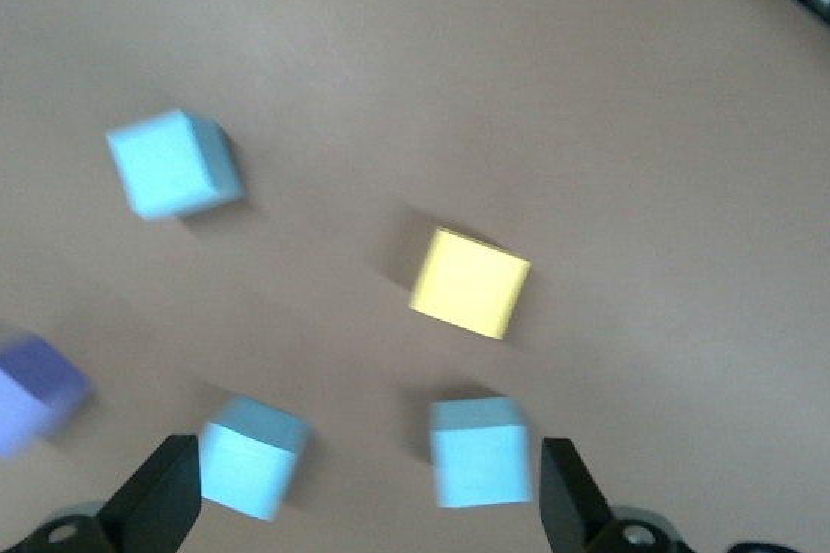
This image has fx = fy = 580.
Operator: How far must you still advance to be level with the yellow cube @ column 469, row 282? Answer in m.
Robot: roughly 0.248 metres
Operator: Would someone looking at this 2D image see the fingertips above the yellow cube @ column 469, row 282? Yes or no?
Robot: no
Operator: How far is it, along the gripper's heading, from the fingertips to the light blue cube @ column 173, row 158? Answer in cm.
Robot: roughly 25.8 centimetres
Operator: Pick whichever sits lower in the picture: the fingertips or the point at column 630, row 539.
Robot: the point at column 630, row 539
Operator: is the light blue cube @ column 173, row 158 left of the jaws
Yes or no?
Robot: yes
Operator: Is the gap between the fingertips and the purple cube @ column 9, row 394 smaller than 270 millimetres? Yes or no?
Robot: no
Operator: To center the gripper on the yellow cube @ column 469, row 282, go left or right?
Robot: right
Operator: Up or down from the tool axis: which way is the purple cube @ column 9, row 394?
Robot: down
